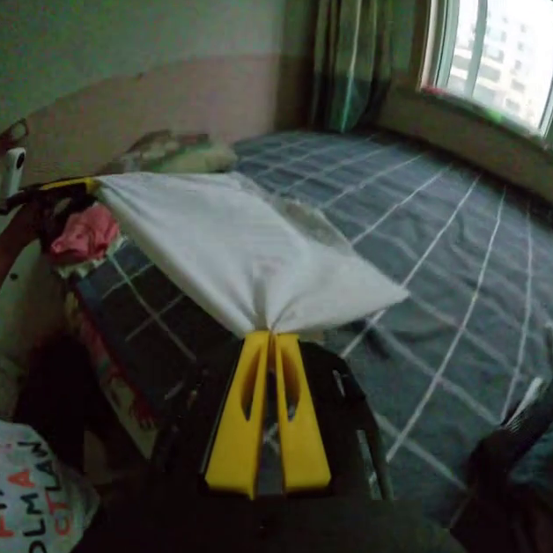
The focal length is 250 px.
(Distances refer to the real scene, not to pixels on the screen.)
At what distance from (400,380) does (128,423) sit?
0.534 m

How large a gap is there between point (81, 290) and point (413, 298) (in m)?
0.880

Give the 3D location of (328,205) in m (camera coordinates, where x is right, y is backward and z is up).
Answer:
(0.170, -0.811, 0.238)

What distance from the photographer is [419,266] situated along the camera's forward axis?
24.19 inches

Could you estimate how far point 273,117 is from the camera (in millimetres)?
1535

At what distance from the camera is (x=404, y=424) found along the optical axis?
1.110 ft

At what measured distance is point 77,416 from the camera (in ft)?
1.279

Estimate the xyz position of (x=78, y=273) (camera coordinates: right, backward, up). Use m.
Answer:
(-0.592, -0.620, 0.043)

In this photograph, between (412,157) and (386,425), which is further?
(412,157)

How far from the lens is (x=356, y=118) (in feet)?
4.923

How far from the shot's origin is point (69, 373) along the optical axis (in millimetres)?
406

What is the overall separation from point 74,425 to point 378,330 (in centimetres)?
70.8

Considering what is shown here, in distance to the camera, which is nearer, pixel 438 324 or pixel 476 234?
pixel 438 324

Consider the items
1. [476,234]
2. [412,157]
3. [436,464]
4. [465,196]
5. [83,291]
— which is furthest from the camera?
[412,157]

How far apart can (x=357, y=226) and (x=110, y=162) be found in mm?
1051

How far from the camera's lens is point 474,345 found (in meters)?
0.436

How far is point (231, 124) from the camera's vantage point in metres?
1.376

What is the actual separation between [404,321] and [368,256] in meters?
0.208

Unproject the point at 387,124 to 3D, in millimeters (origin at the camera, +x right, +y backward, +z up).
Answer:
(739, -1510, 1100)

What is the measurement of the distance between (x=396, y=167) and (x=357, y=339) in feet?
3.347

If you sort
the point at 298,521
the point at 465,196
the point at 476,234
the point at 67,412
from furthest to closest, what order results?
1. the point at 465,196
2. the point at 476,234
3. the point at 67,412
4. the point at 298,521

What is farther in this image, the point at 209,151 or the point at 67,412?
the point at 209,151

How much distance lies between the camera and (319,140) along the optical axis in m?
1.386
